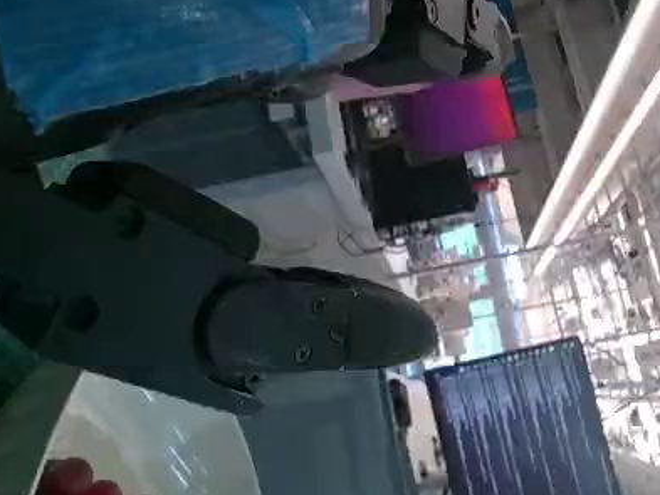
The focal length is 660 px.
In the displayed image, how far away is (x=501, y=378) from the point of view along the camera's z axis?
4.401 ft

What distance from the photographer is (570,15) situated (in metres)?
4.939

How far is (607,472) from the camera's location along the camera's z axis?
1.340 meters

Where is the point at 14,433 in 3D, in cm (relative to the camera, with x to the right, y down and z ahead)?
(-11.4, 6.7, 25.3)

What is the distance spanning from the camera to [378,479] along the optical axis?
1.260 meters

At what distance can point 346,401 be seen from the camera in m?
1.319

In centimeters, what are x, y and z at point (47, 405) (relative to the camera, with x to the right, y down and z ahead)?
(-10.6, 5.9, 26.2)

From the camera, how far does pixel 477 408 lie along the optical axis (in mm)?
1339

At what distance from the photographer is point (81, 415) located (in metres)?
0.342

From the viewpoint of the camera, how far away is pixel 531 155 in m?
5.343

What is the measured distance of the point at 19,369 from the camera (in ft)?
1.026

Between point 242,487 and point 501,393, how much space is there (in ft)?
3.283

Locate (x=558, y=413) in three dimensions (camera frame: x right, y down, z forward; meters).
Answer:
(0.472, 0.343, 1.341)
